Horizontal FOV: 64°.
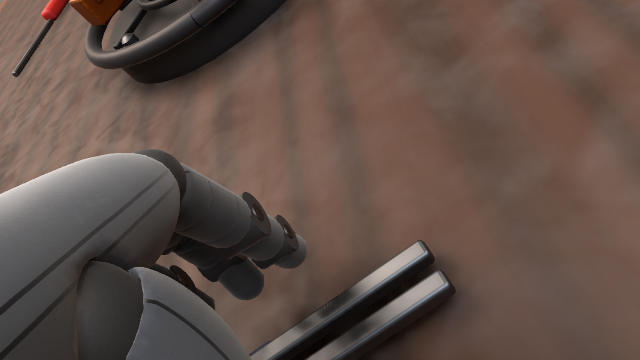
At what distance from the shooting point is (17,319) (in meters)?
0.064

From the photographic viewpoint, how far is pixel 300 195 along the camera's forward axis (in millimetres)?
268

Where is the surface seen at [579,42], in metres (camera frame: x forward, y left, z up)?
(0.226, -0.114, 0.061)

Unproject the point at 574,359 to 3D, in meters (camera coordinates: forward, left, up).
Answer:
(0.156, -0.077, -0.055)

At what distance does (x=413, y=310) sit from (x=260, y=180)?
0.454 feet

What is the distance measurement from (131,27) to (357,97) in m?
0.279

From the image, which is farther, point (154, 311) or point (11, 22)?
point (11, 22)

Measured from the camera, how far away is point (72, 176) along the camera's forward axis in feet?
0.325

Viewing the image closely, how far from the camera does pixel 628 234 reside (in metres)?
0.168

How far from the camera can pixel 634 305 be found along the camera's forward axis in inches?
6.12

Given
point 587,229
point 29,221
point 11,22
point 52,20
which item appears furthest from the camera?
point 11,22

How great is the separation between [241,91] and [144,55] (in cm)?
9.9

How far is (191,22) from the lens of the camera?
0.385m

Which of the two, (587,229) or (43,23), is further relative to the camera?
(43,23)

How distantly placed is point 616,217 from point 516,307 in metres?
0.045

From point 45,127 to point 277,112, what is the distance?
36.1cm

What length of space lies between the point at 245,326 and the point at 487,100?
0.152 m

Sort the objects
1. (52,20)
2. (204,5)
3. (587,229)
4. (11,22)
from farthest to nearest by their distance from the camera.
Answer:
1. (11,22)
2. (52,20)
3. (204,5)
4. (587,229)

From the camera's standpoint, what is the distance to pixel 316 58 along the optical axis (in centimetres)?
33.8

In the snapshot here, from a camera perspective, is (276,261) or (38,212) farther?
(276,261)

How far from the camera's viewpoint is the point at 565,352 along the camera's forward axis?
0.158m

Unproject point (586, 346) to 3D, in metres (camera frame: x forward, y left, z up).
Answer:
(0.156, -0.081, -0.051)

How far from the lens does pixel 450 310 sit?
0.611 ft
